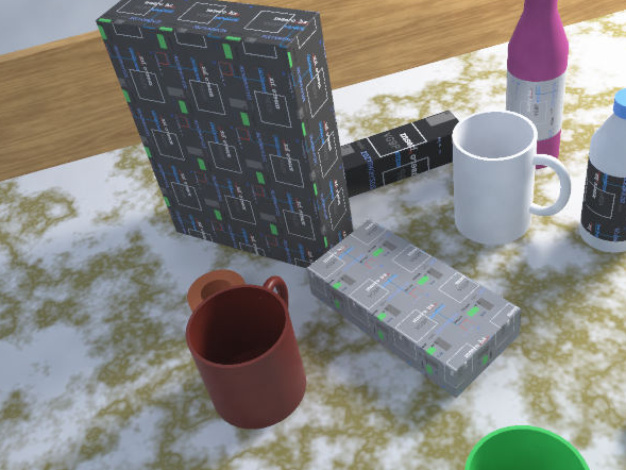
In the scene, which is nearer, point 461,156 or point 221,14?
point 221,14

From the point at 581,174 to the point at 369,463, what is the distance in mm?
407

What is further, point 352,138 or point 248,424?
point 352,138

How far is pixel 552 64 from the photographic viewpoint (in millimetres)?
741

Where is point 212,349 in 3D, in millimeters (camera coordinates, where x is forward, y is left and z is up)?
(671, 90, -102)

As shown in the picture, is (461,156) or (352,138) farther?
(352,138)

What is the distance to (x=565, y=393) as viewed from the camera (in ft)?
2.061

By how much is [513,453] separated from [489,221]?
0.265 m

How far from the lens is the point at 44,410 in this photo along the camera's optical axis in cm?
69.8

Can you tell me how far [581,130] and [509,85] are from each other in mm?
142

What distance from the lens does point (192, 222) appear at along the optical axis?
81.8cm

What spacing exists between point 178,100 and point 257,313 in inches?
8.16

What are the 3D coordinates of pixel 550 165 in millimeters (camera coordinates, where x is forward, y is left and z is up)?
(699, -221, 65)

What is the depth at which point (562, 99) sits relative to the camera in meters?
0.784

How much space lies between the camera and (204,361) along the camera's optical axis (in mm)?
596

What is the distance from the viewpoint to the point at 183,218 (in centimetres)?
82.1

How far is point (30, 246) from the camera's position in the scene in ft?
2.851
